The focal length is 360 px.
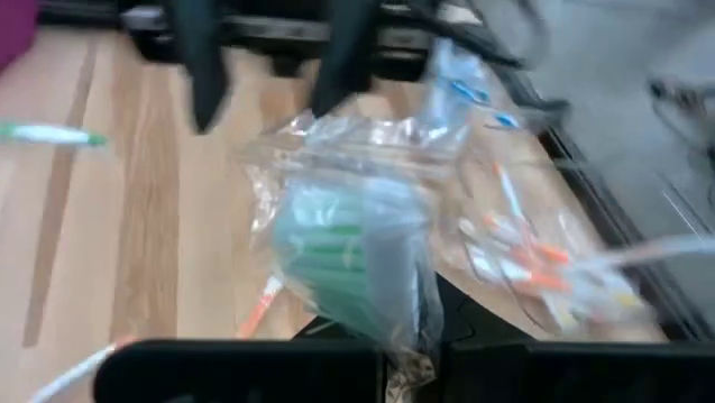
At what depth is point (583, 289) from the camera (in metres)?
0.392

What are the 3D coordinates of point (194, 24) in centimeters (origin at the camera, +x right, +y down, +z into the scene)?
(-7.9, -8.6, 17.6)

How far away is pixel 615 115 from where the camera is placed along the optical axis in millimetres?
2358

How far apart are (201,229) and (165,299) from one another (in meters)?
0.068

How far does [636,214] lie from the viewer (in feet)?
1.548

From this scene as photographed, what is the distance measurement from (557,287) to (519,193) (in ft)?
0.430

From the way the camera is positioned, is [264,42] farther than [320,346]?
Yes

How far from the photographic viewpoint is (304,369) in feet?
0.117

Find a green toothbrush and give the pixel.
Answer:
(347, 264)

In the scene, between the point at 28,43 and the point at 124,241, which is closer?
the point at 124,241

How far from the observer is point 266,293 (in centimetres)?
31.6

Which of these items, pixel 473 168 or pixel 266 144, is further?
pixel 473 168

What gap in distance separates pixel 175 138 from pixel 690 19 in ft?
17.183

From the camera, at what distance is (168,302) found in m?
0.293

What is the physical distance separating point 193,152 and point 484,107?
1.318 ft

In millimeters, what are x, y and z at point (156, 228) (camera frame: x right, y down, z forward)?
(-180, 24, 324)

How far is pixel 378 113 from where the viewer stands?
48.8 centimetres

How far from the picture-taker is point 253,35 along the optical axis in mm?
205
